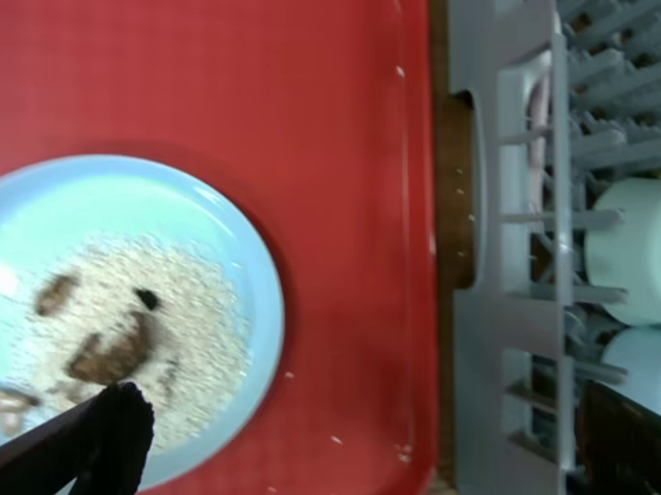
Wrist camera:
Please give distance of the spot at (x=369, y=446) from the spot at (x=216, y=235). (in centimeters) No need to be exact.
18 cm
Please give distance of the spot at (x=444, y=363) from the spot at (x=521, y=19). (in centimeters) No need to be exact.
24 cm
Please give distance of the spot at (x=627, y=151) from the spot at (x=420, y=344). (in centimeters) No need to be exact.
21 cm
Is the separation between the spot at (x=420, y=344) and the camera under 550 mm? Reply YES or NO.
YES
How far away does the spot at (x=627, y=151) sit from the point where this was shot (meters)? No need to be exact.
0.31 m
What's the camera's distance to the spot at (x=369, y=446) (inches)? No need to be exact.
12 in
